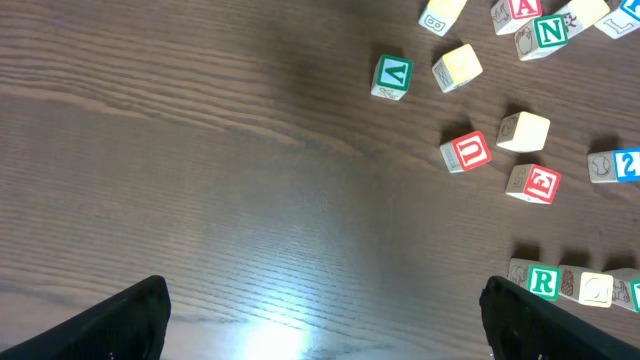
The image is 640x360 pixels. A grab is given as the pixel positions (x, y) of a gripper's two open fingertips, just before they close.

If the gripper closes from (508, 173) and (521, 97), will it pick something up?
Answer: No

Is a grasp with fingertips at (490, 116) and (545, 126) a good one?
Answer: Yes

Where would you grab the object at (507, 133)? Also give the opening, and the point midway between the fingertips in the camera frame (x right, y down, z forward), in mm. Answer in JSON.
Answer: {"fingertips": [[484, 126], [546, 144]], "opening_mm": 65, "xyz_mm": [192, -45, 321]}

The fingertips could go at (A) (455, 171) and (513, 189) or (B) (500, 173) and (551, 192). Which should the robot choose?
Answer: B

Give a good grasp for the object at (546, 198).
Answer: [[502, 215], [549, 154]]

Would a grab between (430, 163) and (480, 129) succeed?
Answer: Yes

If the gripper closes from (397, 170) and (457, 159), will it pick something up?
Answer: No

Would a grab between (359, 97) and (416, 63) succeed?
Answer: Yes

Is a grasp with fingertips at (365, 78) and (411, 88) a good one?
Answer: Yes

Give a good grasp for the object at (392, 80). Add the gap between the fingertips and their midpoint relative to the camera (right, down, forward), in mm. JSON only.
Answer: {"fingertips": [[362, 76], [414, 87]], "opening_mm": 53, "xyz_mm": [65, -98, 321]}

